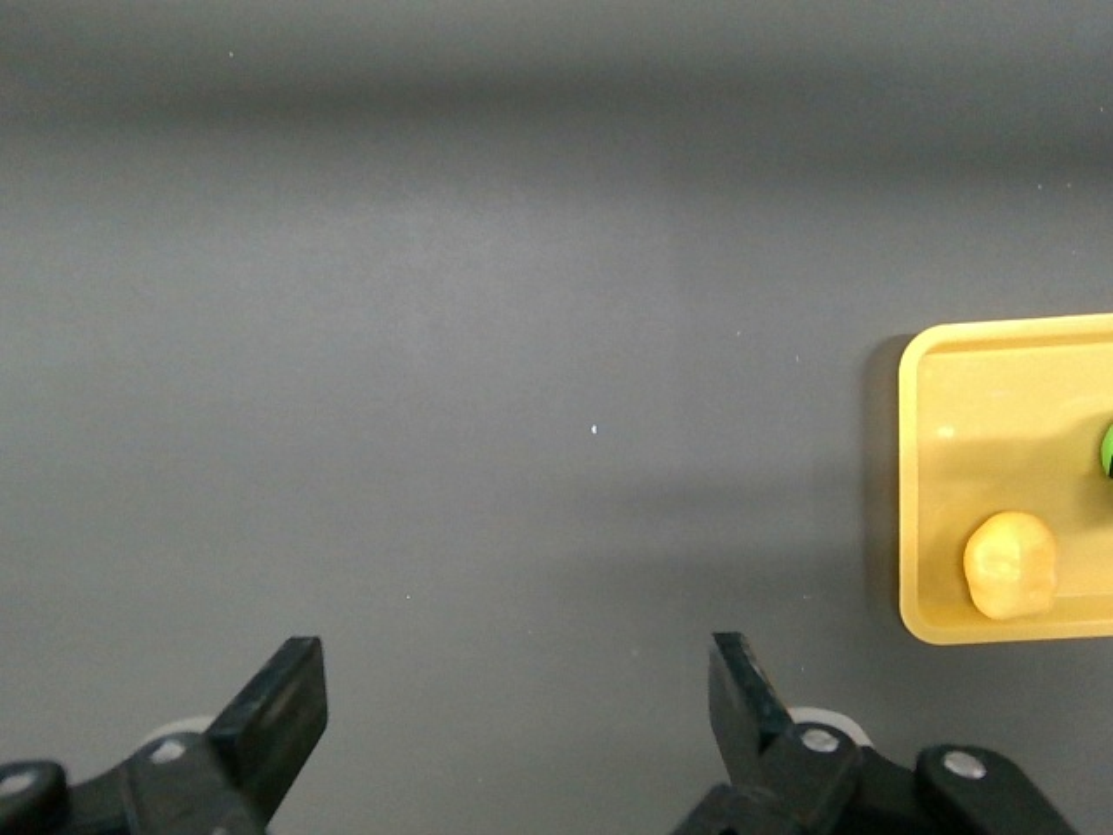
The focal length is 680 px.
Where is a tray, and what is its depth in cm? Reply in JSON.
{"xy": [1006, 400], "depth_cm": 55.4}
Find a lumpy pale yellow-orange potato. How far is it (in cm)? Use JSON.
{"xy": [1011, 555], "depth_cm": 52.4}
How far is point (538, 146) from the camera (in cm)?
54.0
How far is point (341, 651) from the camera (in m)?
0.594
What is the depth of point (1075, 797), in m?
0.596
